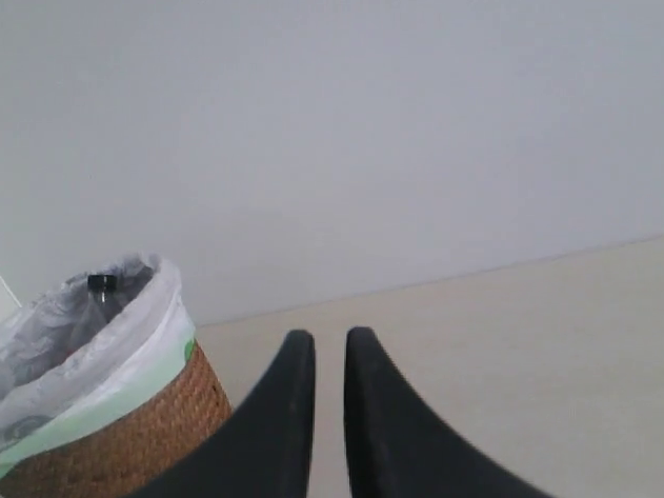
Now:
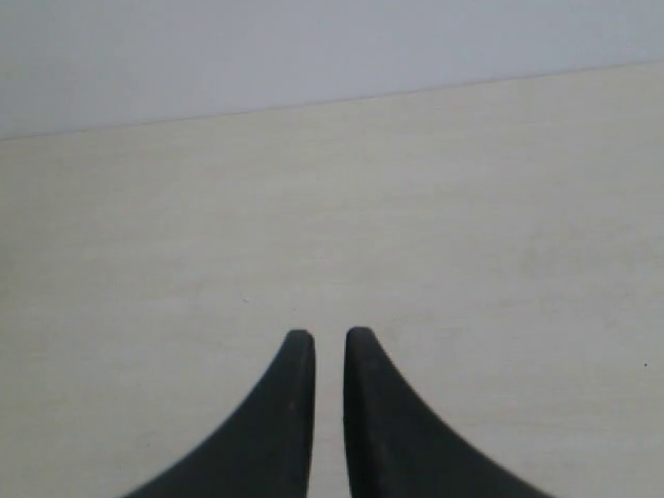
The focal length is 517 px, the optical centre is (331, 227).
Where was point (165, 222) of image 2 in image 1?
hidden
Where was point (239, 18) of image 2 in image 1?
[433, 210]
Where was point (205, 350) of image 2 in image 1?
out of view
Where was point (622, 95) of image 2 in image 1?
out of view
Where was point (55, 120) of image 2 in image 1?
[291, 302]
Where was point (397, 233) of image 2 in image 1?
[619, 421]
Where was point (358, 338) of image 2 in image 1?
on the gripper
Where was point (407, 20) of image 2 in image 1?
[591, 190]
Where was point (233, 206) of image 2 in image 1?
[449, 387]
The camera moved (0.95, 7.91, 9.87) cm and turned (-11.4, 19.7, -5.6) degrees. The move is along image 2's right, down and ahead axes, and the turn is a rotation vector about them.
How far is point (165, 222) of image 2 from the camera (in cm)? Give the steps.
Match in image 1: hidden, so can't triangulate
Depth by eye: about 49.6 cm
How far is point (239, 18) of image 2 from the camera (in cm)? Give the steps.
Match in image 1: (433, 210)
Lens distortion: small
Corrected for the turn = (433, 210) rotated by (11.4, -19.7, 5.6) degrees = (260, 106)
Disparity in y = 106 - 18 = 88 px
Pixels from centre = 106 - 227 = -121 px
Depth = (focal length * move down - pixels from centre * move ahead) / disparity = (517 * 7.91 - (-121) * 9.87) / 88 = (4089.47 - (-1194.27)) / 88 = 5283.74 / 88 = 60.0 cm
